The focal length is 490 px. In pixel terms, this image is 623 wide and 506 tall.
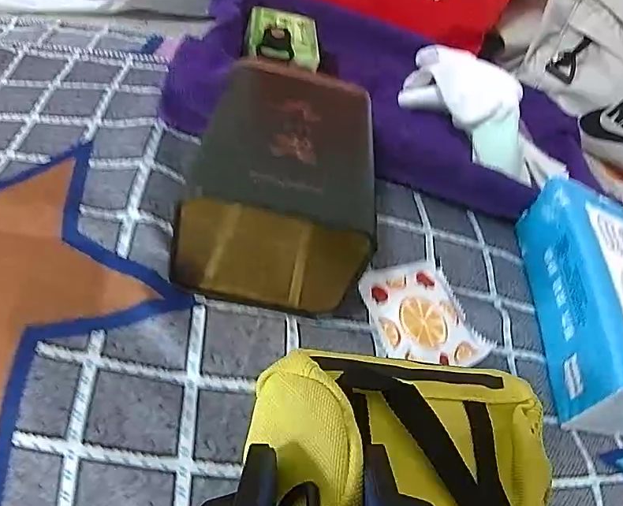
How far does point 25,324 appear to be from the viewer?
0.585 feet

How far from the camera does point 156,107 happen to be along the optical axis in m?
0.288

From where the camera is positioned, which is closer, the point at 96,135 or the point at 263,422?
the point at 263,422

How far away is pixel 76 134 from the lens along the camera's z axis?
10.23 inches

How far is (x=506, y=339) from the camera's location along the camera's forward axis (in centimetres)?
26.1

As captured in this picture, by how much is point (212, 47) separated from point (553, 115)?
0.344 meters

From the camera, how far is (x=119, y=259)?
21.3 cm

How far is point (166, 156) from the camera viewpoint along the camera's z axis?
0.863 ft

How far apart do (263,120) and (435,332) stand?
0.133m

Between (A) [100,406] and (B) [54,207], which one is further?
(B) [54,207]

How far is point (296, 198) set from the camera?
7.30 inches

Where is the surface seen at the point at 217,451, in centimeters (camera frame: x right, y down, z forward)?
(-3.6, 7.5, 17.2)

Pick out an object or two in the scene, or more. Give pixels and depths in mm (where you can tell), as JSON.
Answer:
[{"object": "blue tissue pack", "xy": [598, 293], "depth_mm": 232}, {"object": "purple towel", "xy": [401, 127]}, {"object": "fruit-print packet", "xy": [420, 317], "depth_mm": 239}]

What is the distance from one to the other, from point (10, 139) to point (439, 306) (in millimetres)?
264

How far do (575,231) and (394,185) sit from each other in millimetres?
119

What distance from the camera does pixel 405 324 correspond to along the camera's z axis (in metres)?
0.234

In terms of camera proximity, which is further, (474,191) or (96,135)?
(474,191)

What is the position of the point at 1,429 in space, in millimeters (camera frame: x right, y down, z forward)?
(-119, 62, 148)
